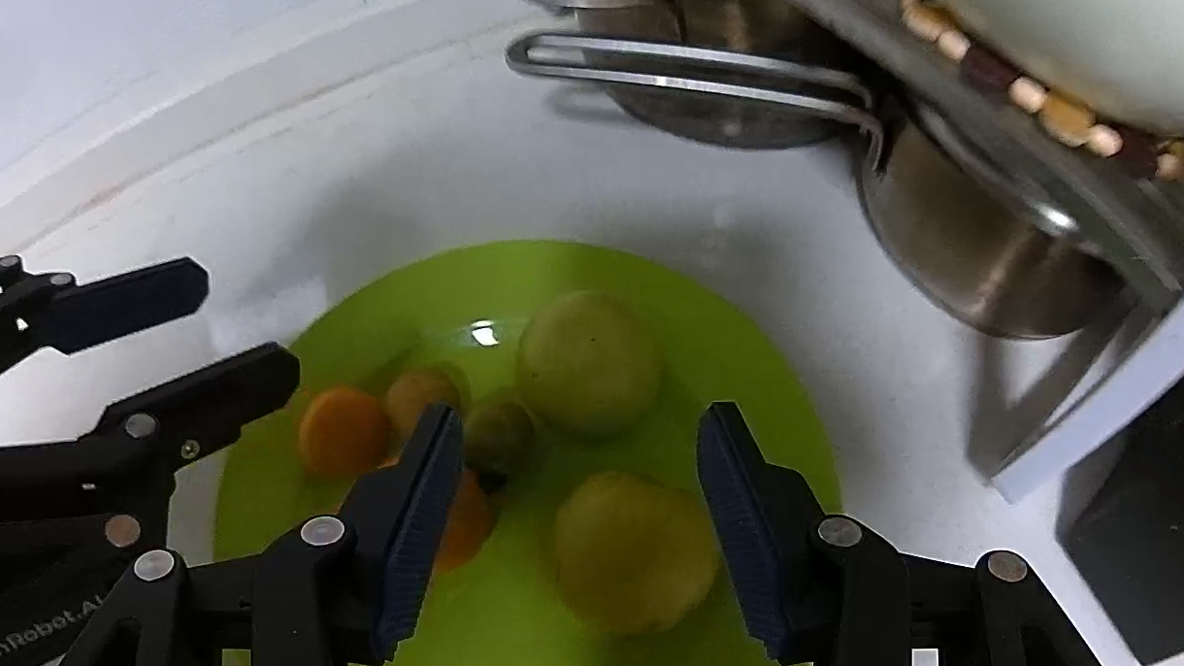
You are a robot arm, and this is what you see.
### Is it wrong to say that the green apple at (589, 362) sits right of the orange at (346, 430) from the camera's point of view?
No

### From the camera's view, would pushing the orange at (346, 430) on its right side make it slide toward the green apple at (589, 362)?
No

